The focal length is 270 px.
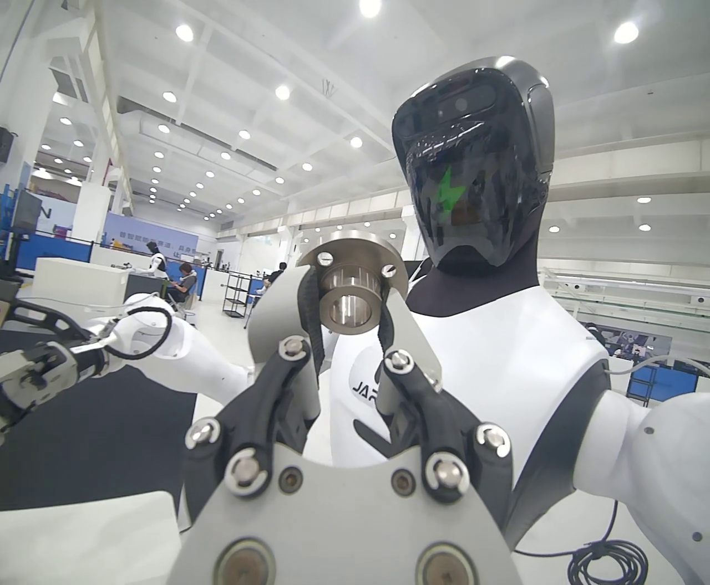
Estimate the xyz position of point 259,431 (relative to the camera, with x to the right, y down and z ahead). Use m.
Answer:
(-0.021, 0.033, 0.064)

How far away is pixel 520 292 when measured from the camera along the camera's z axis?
0.950 feet

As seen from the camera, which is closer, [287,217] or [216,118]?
[216,118]

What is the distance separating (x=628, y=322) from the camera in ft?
19.290

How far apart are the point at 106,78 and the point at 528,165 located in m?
8.104

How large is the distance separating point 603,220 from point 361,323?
844.8 centimetres

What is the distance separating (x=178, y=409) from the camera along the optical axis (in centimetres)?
108.3

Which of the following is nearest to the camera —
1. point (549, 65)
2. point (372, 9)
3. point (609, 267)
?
point (372, 9)

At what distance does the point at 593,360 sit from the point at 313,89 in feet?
19.408

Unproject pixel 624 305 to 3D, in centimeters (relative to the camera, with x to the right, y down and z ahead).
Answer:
(669.5, 22.3, 593.1)

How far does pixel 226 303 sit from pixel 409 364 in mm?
6759

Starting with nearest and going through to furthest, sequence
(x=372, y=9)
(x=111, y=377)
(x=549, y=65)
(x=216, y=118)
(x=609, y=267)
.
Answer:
(x=111, y=377) < (x=372, y=9) < (x=549, y=65) < (x=216, y=118) < (x=609, y=267)

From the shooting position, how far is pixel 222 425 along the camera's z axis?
0.233 ft

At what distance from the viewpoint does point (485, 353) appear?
0.245m

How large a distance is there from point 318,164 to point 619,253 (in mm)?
7760

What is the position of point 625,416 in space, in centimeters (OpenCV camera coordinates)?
(23.2, 10.0, 20.1)

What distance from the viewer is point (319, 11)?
351.0 centimetres

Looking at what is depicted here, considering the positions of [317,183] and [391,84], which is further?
[317,183]

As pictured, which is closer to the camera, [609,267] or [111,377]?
[111,377]

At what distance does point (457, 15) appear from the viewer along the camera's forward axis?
3371 millimetres

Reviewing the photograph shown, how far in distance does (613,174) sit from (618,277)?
9.619ft

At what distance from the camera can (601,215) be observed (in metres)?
5.563

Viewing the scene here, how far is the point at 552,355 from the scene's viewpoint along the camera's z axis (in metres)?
0.227
